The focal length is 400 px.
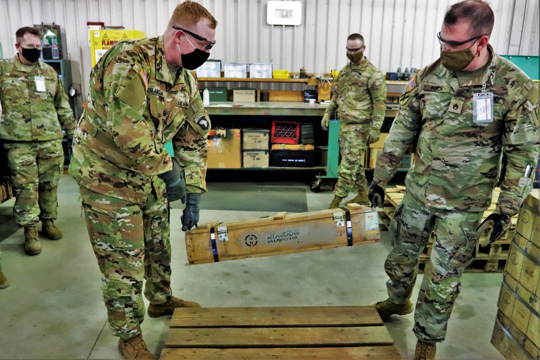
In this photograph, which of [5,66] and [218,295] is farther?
[5,66]

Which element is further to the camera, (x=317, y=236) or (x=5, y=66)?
(x=5, y=66)

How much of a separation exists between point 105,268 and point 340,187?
10.3 ft

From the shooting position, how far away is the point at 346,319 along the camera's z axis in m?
2.42

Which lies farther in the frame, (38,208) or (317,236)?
(38,208)

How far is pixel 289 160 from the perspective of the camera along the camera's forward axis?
6020 mm

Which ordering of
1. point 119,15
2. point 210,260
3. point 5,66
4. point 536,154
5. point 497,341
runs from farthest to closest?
point 119,15 > point 5,66 > point 210,260 > point 497,341 > point 536,154

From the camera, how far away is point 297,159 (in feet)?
19.7

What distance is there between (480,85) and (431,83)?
0.24 m

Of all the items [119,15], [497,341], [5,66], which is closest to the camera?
[497,341]

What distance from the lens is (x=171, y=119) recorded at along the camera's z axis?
2.10 metres

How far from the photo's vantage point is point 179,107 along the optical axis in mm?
2109

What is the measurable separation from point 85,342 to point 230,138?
12.3 feet

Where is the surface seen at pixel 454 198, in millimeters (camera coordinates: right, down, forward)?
(952, 98, 2092)

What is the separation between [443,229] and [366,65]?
2.95 m

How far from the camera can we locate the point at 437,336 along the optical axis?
220 cm

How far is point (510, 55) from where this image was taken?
699cm

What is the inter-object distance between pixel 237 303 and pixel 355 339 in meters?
0.99

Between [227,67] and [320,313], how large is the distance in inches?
194

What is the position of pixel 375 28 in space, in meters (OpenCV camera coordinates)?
(1.79, -2.56, 6.87)

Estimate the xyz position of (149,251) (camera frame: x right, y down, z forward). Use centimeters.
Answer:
(-73, 43, 245)

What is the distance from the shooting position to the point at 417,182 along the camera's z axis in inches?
88.4

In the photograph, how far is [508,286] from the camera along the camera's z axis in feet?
7.49
